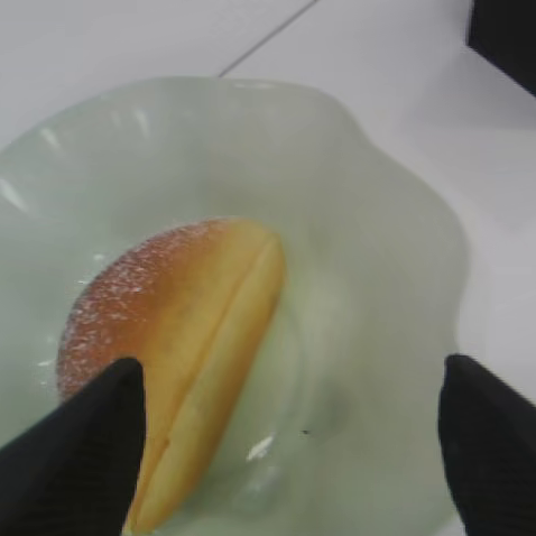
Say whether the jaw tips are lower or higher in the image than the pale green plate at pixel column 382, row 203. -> Lower
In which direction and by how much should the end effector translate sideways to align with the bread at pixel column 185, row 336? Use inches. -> Left: 1.4 inches
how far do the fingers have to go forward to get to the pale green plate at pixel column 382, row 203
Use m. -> 0.118 meters
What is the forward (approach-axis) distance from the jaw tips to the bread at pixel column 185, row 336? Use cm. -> 6.6 centimeters
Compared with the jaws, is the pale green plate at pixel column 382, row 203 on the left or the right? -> Right
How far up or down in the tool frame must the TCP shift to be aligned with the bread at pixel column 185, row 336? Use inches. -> Down: 0.9 inches
